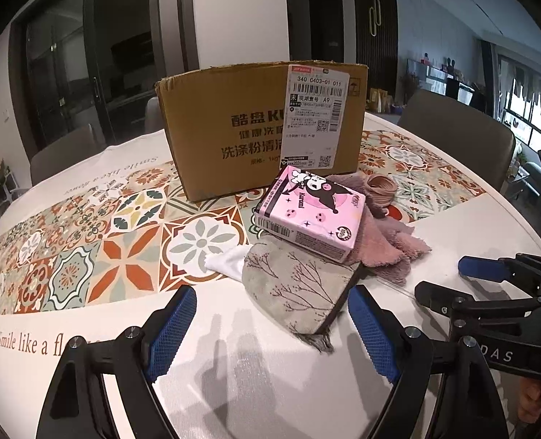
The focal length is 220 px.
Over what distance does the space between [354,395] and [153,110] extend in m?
0.789

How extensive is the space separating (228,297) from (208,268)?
3.5 cm

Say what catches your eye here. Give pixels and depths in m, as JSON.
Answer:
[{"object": "pink tissue pack", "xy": [309, 214], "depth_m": 0.147}, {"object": "grey tree-print pouch", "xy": [298, 289], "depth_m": 0.145}, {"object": "tiled-pattern runner", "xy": [105, 246], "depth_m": 0.209}]

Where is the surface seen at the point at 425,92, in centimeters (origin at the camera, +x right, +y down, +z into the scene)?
(43.8, -36.9, 44.4)

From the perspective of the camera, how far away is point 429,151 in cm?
37.6

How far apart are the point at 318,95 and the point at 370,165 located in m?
0.154

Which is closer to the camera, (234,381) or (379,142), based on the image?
(234,381)

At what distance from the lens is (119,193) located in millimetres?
303

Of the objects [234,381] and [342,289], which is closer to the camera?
[234,381]

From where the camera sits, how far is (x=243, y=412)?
0.310ft

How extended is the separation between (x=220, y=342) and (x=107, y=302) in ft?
0.386

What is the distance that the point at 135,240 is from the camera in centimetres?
21.4

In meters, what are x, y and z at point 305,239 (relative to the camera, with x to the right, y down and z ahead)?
(0.024, 0.013, 0.147)

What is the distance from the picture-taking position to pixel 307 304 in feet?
0.452

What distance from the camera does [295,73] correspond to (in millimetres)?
187

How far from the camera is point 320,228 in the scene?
142mm

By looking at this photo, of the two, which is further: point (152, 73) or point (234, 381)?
point (152, 73)

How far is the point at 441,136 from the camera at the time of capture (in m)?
0.405
